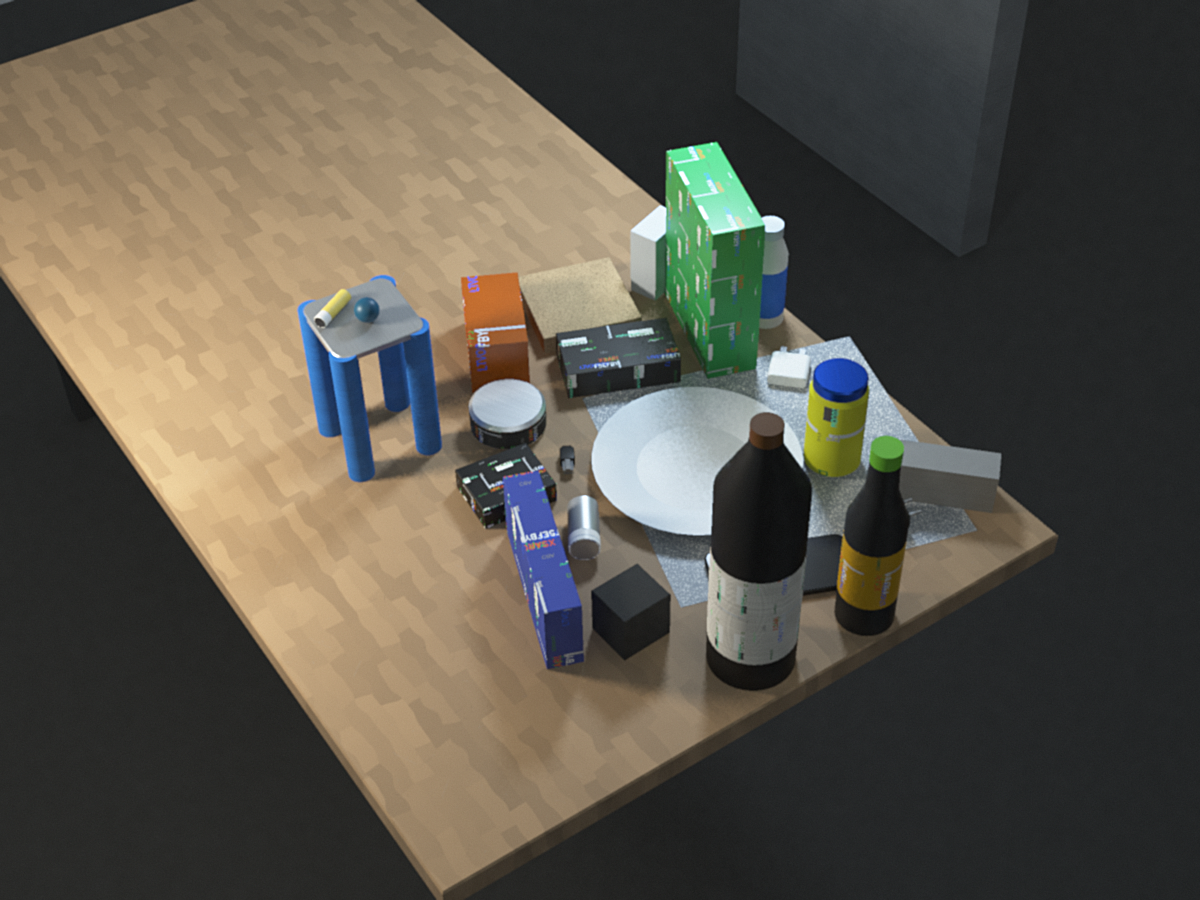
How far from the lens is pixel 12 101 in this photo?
2.427 m

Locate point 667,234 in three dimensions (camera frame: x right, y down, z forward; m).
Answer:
(0.079, -0.251, 2.032)

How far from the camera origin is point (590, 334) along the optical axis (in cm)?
199.5

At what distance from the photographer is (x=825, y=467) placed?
1.860 metres

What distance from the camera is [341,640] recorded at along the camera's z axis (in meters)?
1.723

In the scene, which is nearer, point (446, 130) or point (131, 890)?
point (446, 130)

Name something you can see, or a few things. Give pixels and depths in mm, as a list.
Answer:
- can (507, 414): 1903 mm
- bottle (873, 545): 1626 mm

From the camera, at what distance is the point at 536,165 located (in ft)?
7.540

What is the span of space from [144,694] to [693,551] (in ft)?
4.313

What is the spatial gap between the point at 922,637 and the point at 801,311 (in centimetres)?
84.2

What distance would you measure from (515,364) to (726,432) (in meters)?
0.249

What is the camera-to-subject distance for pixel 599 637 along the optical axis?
1721 millimetres

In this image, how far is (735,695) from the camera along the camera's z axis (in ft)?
5.470

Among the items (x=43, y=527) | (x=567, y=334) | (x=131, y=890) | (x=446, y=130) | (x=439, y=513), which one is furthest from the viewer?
(x=43, y=527)

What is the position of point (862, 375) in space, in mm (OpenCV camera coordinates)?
(272, -77, 1806)

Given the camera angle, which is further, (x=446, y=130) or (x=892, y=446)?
(x=446, y=130)

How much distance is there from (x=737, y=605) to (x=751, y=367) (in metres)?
0.473

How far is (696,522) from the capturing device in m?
1.813
